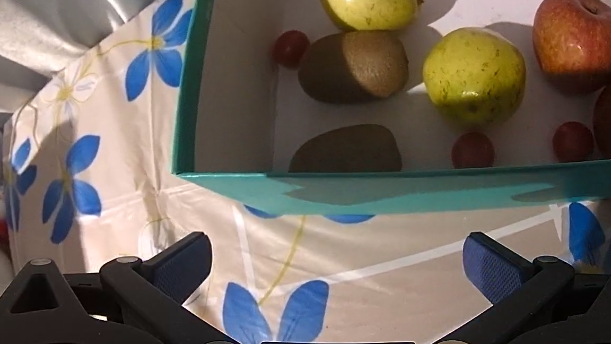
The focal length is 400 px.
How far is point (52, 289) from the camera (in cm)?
7.0
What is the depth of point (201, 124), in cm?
18.0
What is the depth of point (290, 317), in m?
0.233
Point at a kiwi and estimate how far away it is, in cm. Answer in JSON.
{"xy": [356, 66], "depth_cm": 23.4}
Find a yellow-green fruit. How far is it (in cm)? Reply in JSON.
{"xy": [474, 72], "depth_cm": 19.4}
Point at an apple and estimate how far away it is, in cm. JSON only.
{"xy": [577, 34], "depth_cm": 19.0}
